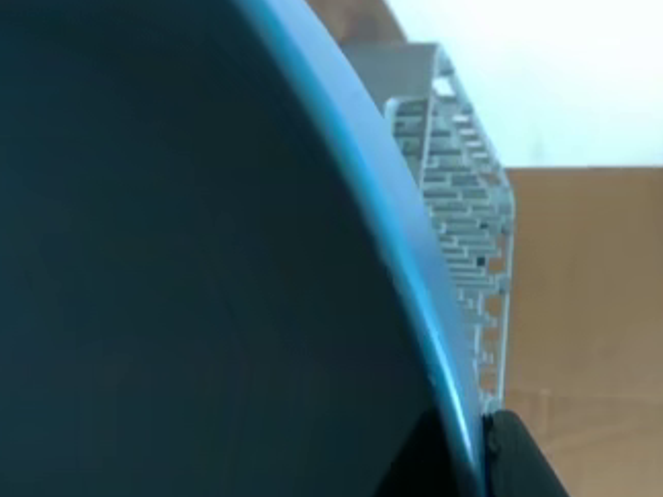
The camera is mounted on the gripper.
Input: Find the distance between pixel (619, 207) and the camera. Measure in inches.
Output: 45.5 in
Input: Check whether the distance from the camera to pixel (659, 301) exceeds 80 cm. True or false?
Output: true
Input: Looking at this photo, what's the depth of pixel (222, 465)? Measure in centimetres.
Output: 13.7 cm
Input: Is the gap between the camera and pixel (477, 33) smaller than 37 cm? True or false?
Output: false
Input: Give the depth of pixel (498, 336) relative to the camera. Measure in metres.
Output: 1.016 m
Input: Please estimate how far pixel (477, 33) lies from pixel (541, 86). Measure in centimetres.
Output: 17.0 cm
